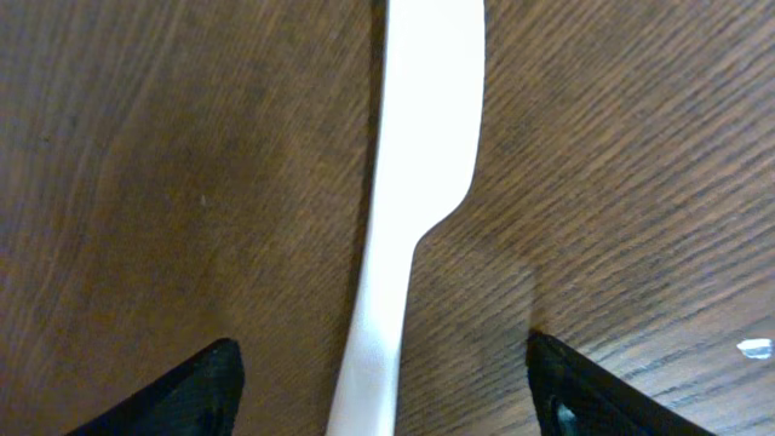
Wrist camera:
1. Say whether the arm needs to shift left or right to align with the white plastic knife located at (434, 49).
Right
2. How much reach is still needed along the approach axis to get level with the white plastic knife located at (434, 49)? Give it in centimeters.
1.8 cm
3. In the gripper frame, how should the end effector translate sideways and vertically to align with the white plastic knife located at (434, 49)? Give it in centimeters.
1.0 cm right, 6.8 cm up
